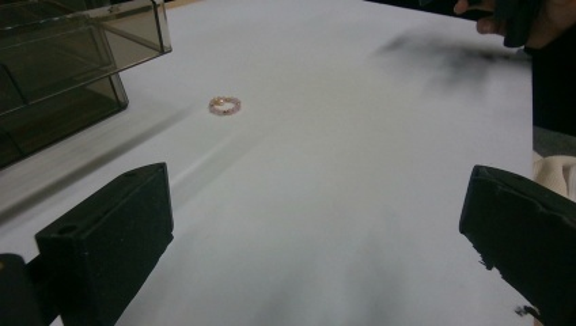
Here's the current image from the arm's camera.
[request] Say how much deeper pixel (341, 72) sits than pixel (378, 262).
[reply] 0.168 m
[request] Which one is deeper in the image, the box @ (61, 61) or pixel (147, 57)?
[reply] Pixel (147, 57)
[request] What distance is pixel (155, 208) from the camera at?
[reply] 0.077 m
